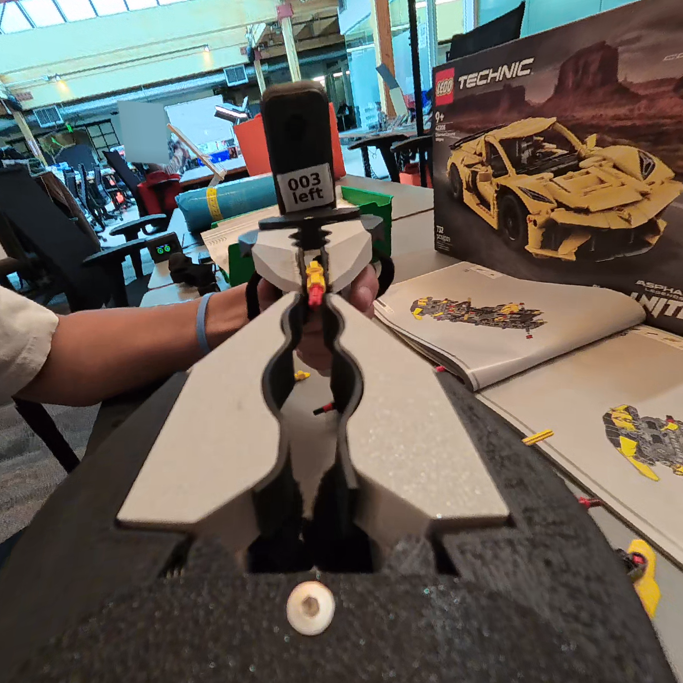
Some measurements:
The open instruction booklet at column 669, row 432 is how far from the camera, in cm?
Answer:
Roughly 28.3 centimeters from the viewpoint.
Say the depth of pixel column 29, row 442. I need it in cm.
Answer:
Close to 158.8 centimeters.
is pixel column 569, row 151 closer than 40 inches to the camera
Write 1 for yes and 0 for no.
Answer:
1
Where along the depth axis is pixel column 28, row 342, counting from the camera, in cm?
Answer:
35.9 centimeters, roughly.
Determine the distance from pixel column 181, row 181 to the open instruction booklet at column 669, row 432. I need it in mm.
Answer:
About 3138 millimeters, straight-line.
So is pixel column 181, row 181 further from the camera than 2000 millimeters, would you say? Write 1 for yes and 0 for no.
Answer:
1
